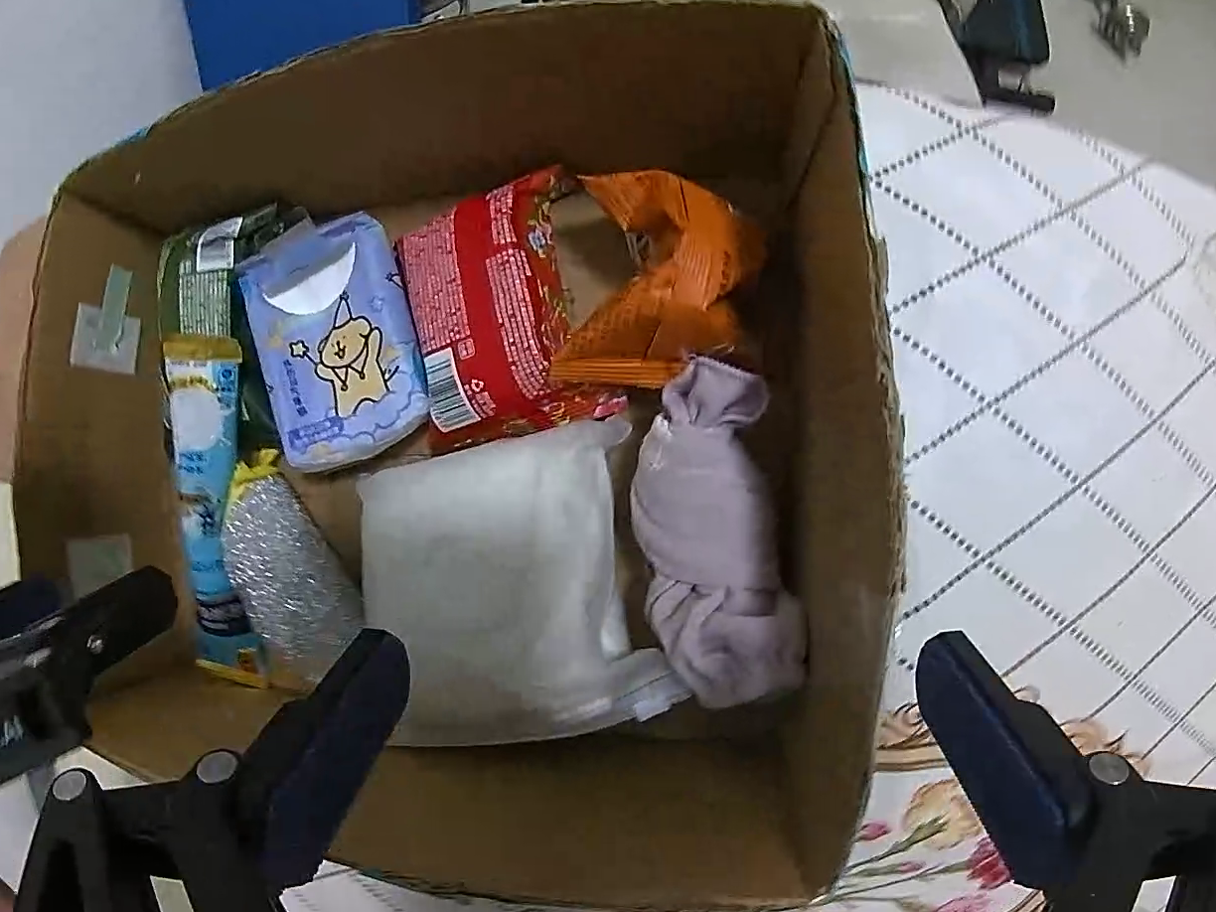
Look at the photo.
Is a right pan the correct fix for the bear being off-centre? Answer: No
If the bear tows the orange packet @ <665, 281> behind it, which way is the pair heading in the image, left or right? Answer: Left
